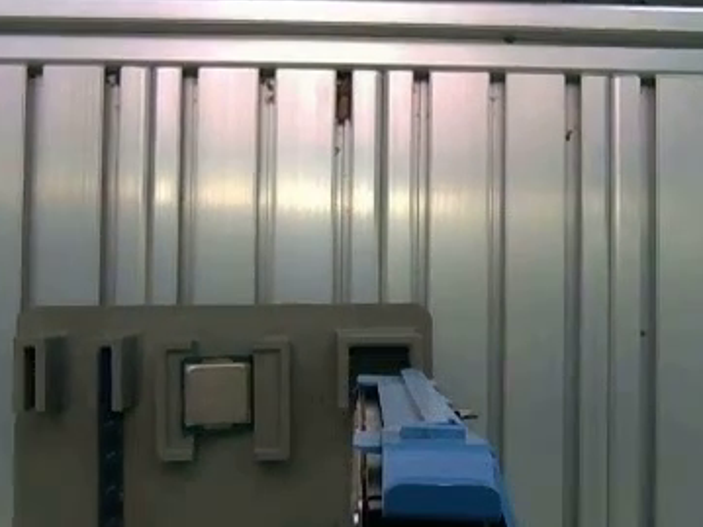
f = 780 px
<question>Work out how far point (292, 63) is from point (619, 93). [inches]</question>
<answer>Close to 7 in.</answer>
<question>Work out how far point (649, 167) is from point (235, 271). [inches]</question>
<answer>Close to 9 in.</answer>
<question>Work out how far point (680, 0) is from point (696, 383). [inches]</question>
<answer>Close to 42 in.</answer>
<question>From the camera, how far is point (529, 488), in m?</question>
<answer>It's 0.40 m away.</answer>
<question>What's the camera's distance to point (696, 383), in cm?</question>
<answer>Approximately 40 cm.</answer>
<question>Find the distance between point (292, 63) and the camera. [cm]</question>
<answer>It's about 41 cm away.</answer>
